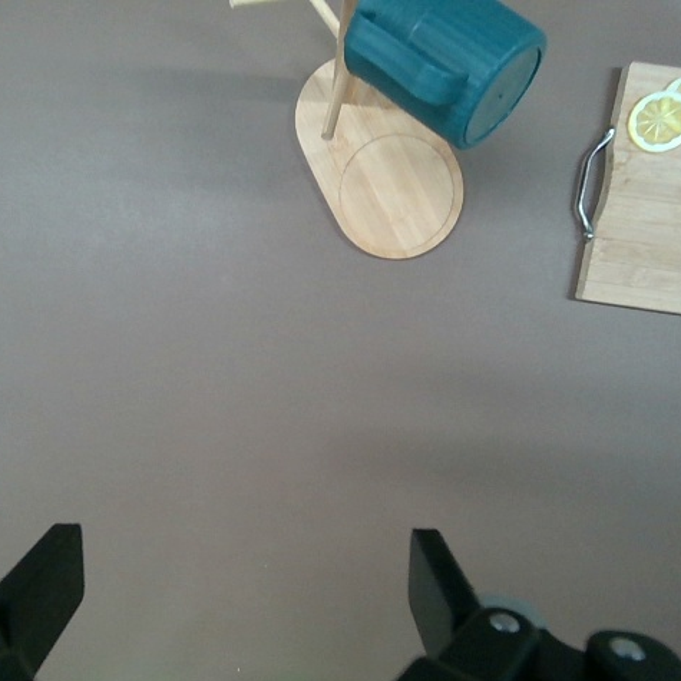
What's the depth to the dark teal cup located at [455, 60] in centimeters? -> 30.7 cm
The dark teal cup located at [455, 60], left of the hand or right of it? -> Right
